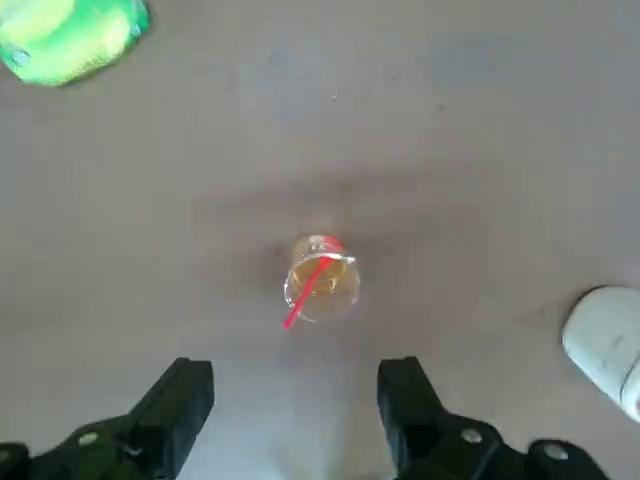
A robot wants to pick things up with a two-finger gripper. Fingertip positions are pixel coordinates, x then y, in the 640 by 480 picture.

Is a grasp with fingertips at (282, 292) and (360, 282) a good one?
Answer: Yes

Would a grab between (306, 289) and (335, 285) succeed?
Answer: No

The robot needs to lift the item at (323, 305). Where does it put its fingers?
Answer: [[280, 279], [359, 269]]

